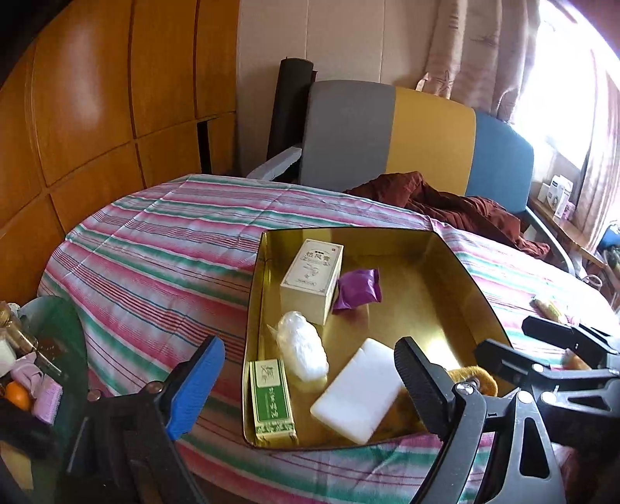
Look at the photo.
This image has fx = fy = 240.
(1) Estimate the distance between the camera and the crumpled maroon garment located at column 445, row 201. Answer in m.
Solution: 0.589
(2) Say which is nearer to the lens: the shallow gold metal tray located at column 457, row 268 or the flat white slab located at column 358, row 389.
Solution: flat white slab
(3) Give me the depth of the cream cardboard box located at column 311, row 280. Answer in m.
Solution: 0.258
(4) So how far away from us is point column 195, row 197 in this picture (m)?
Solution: 0.544
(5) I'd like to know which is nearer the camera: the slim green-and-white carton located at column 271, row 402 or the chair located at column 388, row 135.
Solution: slim green-and-white carton
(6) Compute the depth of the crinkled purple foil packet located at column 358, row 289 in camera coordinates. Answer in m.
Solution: 0.282
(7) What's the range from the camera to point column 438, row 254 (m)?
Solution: 0.341
